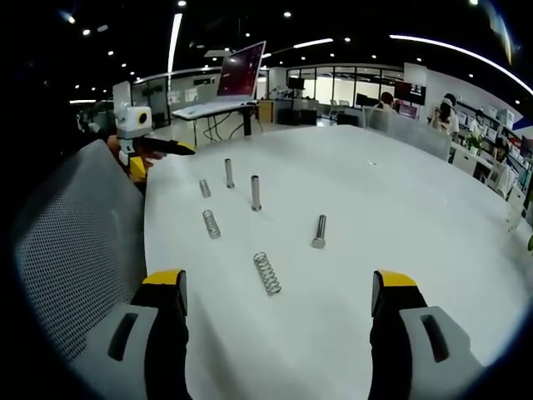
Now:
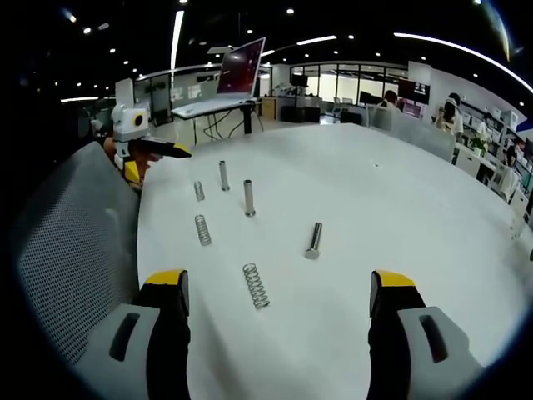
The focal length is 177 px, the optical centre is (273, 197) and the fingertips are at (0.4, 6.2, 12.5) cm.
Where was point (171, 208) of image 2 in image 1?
[178, 205]
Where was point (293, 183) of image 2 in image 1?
[296, 181]
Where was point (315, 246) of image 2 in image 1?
[321, 236]
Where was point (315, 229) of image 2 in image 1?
[319, 221]
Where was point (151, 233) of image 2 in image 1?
[156, 230]
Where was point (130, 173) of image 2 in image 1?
[136, 168]
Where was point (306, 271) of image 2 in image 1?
[314, 260]
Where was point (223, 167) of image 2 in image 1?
[229, 165]
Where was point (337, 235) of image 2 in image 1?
[341, 227]
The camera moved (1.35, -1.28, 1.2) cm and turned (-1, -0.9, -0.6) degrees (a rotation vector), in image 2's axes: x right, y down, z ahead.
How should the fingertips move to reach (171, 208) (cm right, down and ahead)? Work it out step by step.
Match in image 1: (178, 205)
Lens distortion: too large to triangulate
Depth by eye: about 28.9 cm
Right of the camera: about -18.8 cm
Down from the camera: about 2.1 cm
From the fingertips = (right, down, depth) - fingertips = (-18.8, 2.1, 28.9) - (0.4, 6.2, 12.5) = (-19.2, -4.1, 16.4) cm
Between the fingers? no
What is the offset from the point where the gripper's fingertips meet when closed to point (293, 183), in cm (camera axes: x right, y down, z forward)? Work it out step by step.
Match in image 1: (296, 181)
Lens distortion: small
Corrected for the turn = (296, 181) rotated by (1, 0.9, 0.6) degrees = (299, 178)
Shift in x = 299 - 293 = 6 px, too small to triangulate
Depth by eye: about 35.8 cm
Right of the camera = (x - centre x) * depth / focal length = (293 - 273) * 35.8 / 177 = 4.0 cm
Down from the camera = (y - centre y) * depth / focal length = (183 - 197) * 35.8 / 177 = -2.8 cm
From the fingertips = (right, down, depth) - fingertips = (4.0, -2.8, 35.8) - (0.4, 6.2, 12.5) = (3.6, -9.0, 23.3) cm
Between the fingers? no
